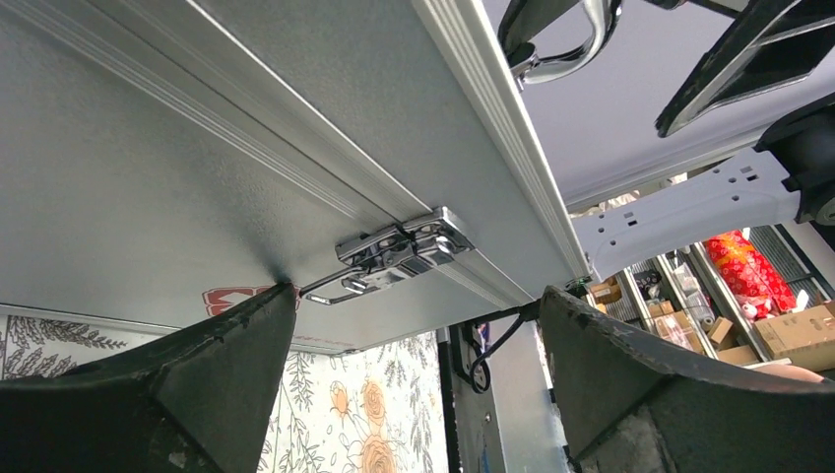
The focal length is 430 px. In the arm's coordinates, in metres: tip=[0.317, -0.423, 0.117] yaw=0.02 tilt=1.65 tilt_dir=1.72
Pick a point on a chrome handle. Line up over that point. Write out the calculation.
Chrome handle: at (538, 69)
Going straight down, the gripper lands at: (207, 374)
Gap right in the image ≈ -0.016 m, ignoring height (the point only appears right of the landing spot because of the viewpoint)
Gap up in the image ≈ 0.081 m
Image right, in the arm's axes = (cos(yaw), sin(yaw)) = (cos(0.02), sin(0.02)) = (1.000, 0.020)
Image up, in the arm's axes = (-sin(yaw), cos(yaw)) = (-0.020, 1.000)
Move = gap right * image right + gap up * image up = -0.016 * (1.000, 0.020) + 0.081 * (-0.020, 1.000) = (-0.018, 0.081) m
Target = tip + move = (0.317, -0.423) + (-0.018, 0.081) = (0.299, -0.342) m
Length of the move = sqrt((-0.018)^2 + 0.081^2) = 0.083 m
Lined up already (within 0.02 m)? 0.083 >= 0.02, so no
